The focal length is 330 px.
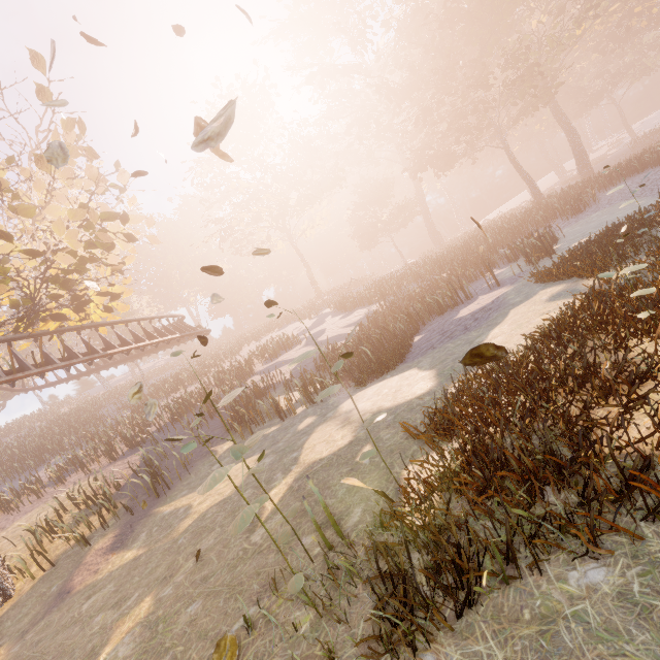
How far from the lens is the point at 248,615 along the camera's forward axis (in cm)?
381

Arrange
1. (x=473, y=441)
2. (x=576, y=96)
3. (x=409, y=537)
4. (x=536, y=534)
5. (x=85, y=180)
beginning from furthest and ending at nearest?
(x=576, y=96)
(x=85, y=180)
(x=473, y=441)
(x=409, y=537)
(x=536, y=534)

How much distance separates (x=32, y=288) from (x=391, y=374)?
1265cm

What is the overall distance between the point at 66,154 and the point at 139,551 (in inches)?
378

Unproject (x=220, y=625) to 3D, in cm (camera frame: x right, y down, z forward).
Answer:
(-138, 372, 416)

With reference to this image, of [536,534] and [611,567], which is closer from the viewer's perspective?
[611,567]

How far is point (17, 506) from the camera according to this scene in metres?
16.8

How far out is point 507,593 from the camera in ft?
8.70

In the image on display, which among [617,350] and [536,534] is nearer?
[536,534]

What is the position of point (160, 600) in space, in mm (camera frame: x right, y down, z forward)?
(-2859, 4563, 5562)

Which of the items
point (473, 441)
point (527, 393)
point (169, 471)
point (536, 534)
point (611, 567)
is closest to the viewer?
point (611, 567)

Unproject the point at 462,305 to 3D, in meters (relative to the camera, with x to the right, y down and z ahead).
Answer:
(6.08, -1.11, 15.15)

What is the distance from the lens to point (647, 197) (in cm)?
1770

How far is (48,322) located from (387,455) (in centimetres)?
1564

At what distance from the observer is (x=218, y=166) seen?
38.7m

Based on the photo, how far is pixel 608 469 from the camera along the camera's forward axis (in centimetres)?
314

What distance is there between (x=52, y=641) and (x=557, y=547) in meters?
9.46

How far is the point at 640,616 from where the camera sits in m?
2.10

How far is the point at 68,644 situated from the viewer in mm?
6070

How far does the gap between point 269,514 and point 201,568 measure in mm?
1384

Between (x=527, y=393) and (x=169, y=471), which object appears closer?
(x=527, y=393)

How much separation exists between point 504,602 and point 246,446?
2921 mm

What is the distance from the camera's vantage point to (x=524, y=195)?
78.4m
